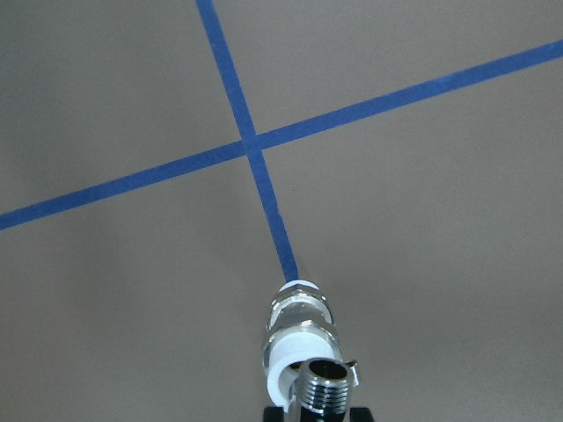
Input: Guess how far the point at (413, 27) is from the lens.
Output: 24.5 centimetres, roughly.
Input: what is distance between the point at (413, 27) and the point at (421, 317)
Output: Estimated: 18.7 centimetres.
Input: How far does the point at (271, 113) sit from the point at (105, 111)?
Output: ~10.7 centimetres
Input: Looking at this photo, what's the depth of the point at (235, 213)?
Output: Roughly 26.9 centimetres from the viewpoint.
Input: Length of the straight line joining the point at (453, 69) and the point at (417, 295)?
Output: That's roughly 14.7 centimetres.
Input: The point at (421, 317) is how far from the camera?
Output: It's 27.5 centimetres away.
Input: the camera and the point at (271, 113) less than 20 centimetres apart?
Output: no
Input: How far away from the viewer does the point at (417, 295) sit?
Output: 27.3 centimetres from the camera.
